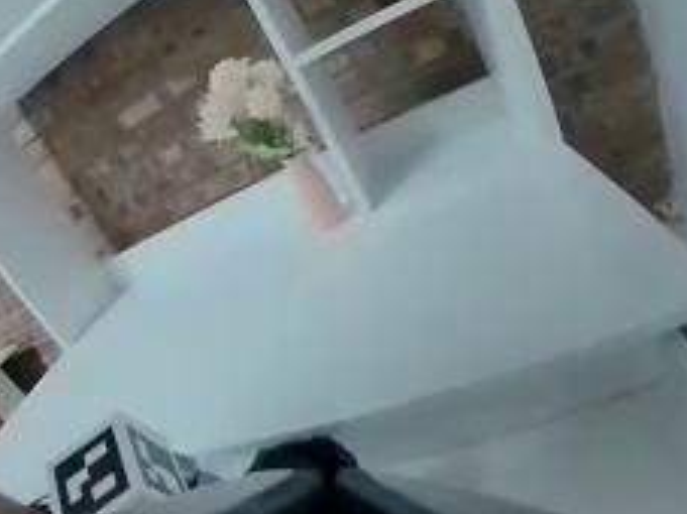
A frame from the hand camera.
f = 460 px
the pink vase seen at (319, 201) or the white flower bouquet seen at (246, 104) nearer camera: The white flower bouquet.
